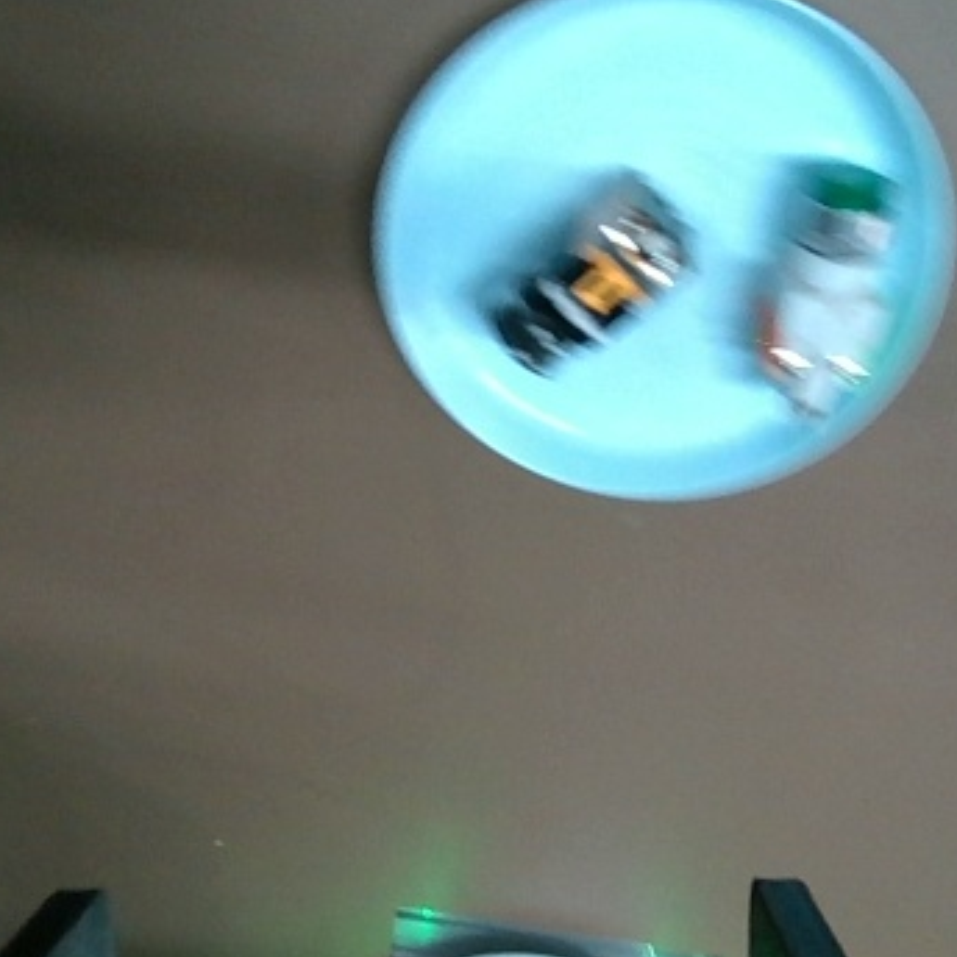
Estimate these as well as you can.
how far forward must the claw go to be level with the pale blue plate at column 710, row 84 7.4in
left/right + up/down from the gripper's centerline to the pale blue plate right: 2.9in / up: 6.9in
